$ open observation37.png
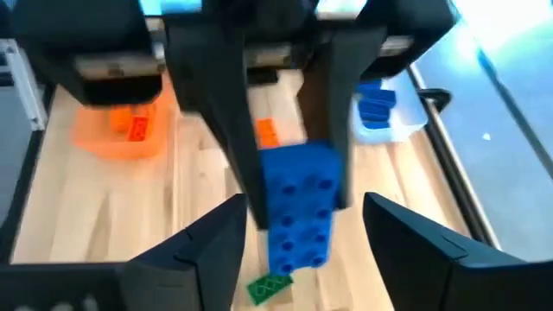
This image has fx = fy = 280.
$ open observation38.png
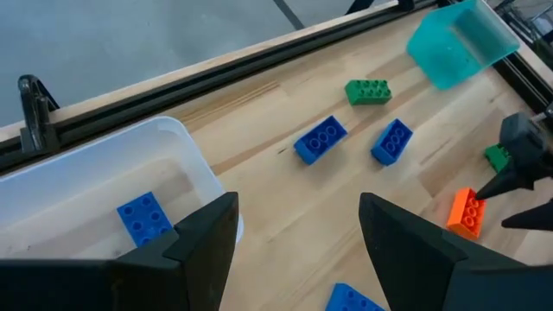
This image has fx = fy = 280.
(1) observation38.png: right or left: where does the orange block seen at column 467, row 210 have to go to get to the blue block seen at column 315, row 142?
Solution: left
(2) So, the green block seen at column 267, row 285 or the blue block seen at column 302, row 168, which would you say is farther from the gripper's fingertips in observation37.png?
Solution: the green block
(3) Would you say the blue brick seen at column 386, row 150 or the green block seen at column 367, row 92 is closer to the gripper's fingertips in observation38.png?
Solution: the blue brick
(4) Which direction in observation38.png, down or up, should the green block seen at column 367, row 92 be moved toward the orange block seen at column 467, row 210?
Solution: down
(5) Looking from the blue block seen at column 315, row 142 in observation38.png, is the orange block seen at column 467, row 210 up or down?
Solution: down
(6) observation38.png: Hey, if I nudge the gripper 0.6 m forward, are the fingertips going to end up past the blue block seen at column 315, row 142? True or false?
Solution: true
